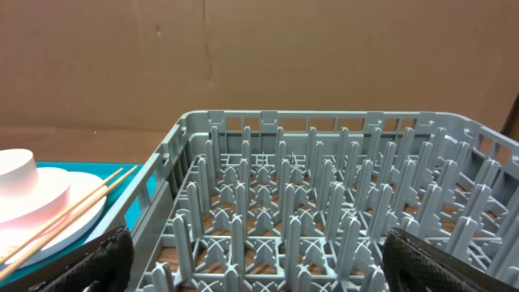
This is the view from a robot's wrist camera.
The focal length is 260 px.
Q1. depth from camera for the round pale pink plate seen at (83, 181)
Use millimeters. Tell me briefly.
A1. That's 396 mm.

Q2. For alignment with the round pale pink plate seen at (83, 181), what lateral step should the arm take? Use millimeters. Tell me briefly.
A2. Approximately 265 mm left.

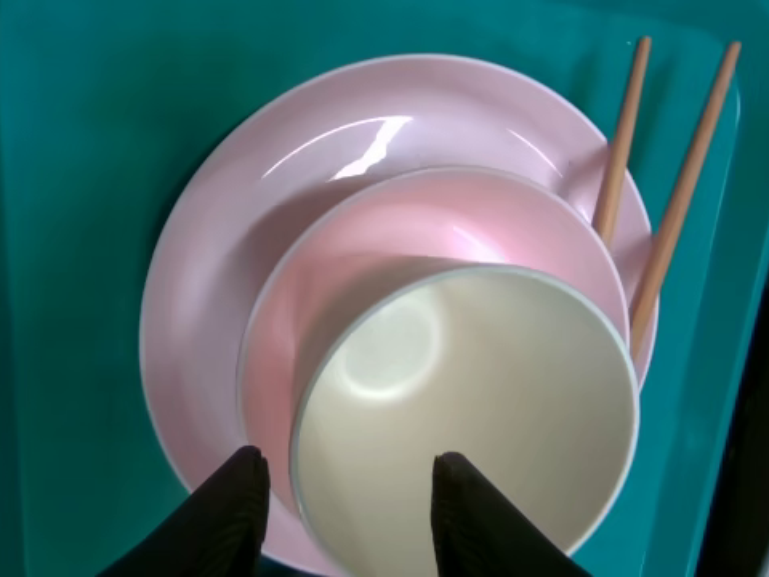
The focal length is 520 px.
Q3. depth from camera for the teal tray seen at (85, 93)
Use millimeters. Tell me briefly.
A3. That's 159 mm.

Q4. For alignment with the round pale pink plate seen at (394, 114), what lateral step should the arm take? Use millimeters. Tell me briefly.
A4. Approximately 14 mm right.

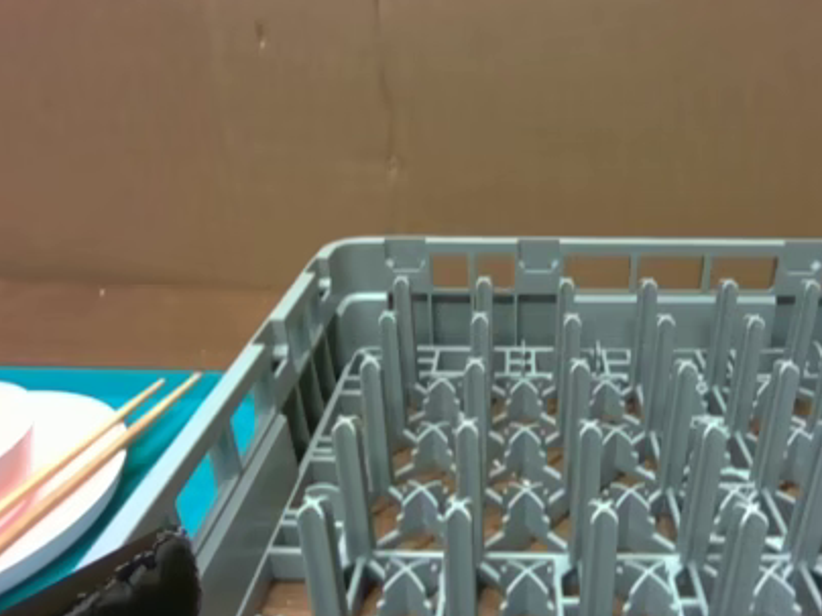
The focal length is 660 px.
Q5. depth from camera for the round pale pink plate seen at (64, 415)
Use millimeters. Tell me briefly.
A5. That's 398 mm.

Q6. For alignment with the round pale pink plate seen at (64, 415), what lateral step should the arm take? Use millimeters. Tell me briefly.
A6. Approximately 272 mm left.

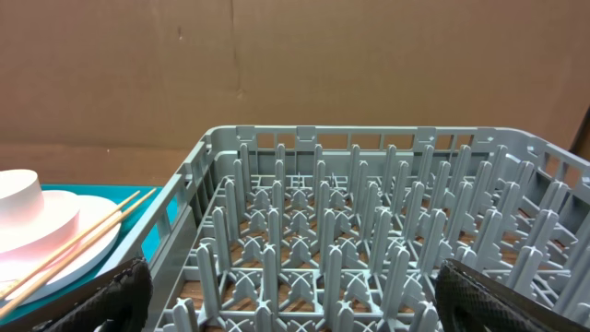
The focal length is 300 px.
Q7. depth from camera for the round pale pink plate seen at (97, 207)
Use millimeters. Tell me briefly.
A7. That's 396 mm.

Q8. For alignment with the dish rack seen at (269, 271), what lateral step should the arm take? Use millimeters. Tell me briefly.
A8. Approximately 19 mm left.

